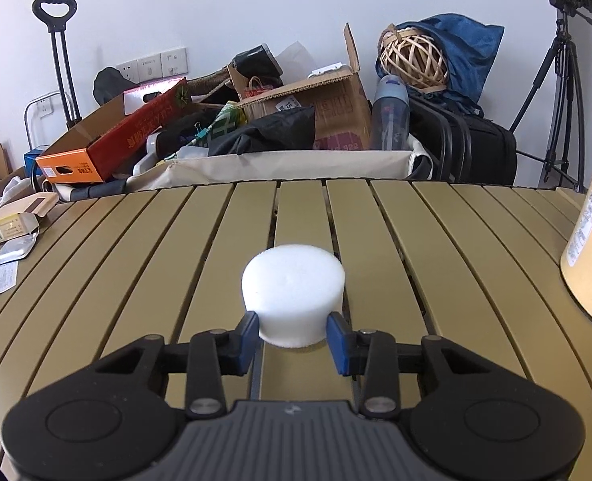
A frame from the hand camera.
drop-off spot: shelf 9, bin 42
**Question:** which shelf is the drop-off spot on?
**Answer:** the drop-off spot is on shelf 9.

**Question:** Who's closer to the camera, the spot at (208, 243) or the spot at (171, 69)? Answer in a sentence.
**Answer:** Of the spot at (208, 243) and the spot at (171, 69), nearest the camera position is the spot at (208, 243).

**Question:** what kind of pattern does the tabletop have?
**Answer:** it has long parallel slats with dark gaps between them.

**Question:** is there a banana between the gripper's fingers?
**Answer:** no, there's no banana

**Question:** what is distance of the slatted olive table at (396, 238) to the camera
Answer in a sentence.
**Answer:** The distance from the camera to the slatted olive table at (396, 238) is 27.9 centimetres.

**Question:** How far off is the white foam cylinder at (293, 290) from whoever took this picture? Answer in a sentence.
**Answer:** The camera is separated from the white foam cylinder at (293, 290) by 15.2 centimetres.

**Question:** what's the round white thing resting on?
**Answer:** the table

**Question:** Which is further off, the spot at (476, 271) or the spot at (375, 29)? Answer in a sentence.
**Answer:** Seen from the camera, of the spot at (476, 271) and the spot at (375, 29) the further one is the spot at (375, 29).

